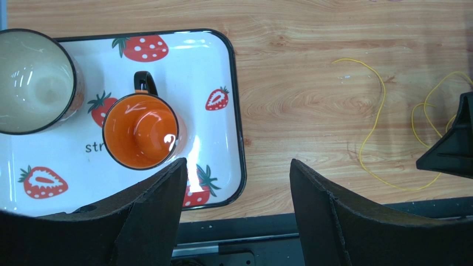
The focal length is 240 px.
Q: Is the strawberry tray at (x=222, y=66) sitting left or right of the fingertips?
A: left
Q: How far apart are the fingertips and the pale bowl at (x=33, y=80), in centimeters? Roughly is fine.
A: 36 centimeters
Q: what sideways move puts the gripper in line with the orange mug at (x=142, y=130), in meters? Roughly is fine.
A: left by 0.15 meters
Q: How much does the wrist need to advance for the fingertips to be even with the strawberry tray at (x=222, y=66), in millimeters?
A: 238 millimeters
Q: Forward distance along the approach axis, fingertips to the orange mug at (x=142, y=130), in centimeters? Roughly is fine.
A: 15 centimeters
